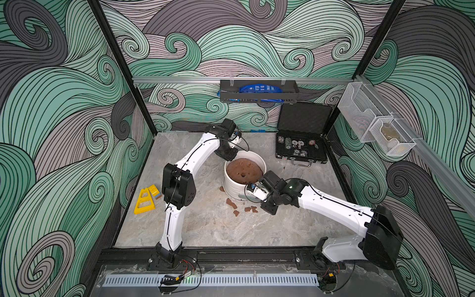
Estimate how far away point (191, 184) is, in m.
0.545
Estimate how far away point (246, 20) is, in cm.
77.3
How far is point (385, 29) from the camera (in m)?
0.780
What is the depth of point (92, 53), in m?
0.726
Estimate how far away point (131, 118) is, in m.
1.001
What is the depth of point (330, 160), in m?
1.102
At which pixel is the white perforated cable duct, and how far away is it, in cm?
(109, 280), 70.3 cm
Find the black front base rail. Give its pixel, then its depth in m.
(134, 255), 0.772 m
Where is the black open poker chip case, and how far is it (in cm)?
(301, 125), 115.2 cm
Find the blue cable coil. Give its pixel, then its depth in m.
(258, 88), 0.939 m
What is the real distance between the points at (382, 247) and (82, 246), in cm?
95.0
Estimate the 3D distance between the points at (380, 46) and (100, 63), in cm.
124.7
